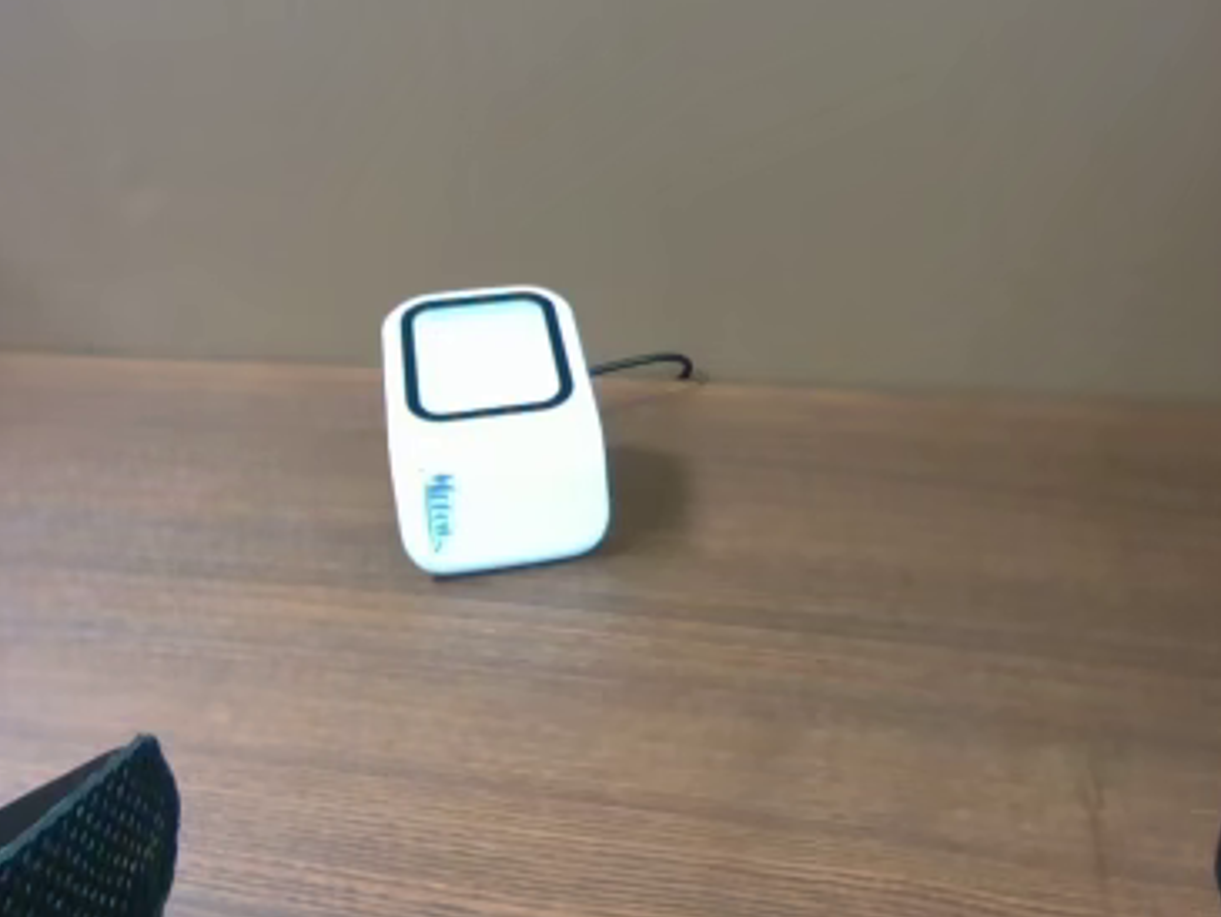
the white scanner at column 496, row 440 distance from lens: 46.3 centimetres.
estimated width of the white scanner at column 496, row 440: 8.8 centimetres.
